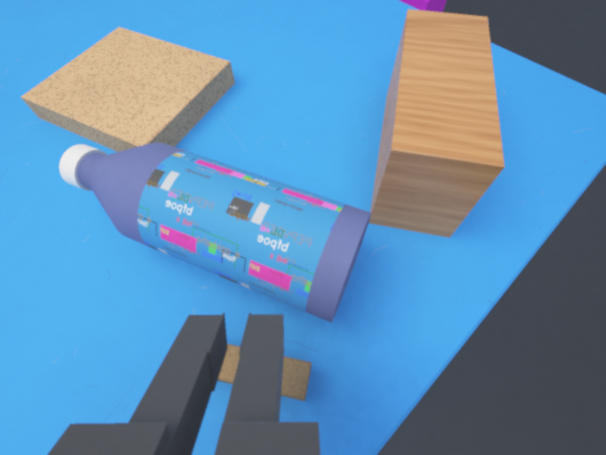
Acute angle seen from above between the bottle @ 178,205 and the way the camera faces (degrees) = 66°
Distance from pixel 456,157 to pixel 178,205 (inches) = 6 in
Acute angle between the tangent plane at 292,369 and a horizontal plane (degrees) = 0°
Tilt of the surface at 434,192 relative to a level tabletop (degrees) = 90°
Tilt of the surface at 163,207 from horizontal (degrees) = 34°
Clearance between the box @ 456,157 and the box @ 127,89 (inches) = 6 in
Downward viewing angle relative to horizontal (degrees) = 60°
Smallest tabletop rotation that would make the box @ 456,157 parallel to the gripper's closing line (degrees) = 77°
